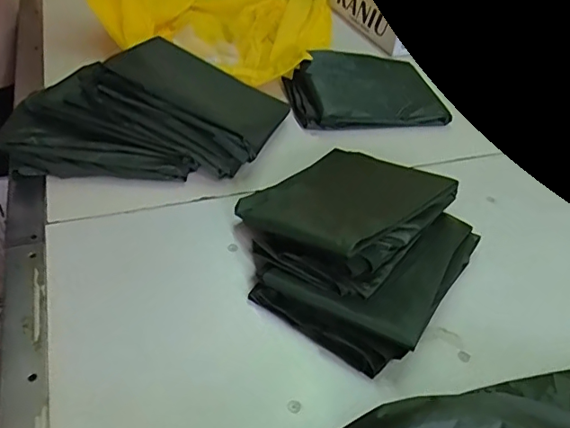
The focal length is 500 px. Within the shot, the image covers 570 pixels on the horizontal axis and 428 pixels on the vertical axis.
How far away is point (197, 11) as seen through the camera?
143.2 cm

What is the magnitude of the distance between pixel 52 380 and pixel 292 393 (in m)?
0.256

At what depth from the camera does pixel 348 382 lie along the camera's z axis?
0.576m

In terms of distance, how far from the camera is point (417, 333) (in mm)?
577

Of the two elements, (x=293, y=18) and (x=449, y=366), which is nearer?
(x=449, y=366)

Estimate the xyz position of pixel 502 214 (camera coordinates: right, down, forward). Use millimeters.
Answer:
(358, 1, 832)

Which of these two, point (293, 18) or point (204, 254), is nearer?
point (204, 254)

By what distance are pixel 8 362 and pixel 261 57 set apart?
0.876 meters

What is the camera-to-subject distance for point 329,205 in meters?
0.690

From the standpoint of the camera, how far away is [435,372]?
59.3cm

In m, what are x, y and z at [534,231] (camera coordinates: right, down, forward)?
(0.401, 0.028, 0.810)

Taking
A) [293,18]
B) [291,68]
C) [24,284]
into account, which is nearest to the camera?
[24,284]

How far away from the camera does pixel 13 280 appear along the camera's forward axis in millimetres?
668

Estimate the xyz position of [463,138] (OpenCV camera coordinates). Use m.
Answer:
(0.360, -0.153, 1.016)

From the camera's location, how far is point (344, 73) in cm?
106.4

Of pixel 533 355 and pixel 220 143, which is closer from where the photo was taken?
pixel 533 355

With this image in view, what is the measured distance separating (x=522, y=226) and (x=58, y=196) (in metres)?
0.731

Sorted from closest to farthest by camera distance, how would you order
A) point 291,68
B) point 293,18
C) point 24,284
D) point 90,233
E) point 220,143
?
point 24,284 < point 90,233 < point 220,143 < point 291,68 < point 293,18

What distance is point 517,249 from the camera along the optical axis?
0.766 m

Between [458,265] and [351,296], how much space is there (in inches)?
7.21

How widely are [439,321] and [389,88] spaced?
573 millimetres

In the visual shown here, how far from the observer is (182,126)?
32.32 inches

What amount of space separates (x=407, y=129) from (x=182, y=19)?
716 mm
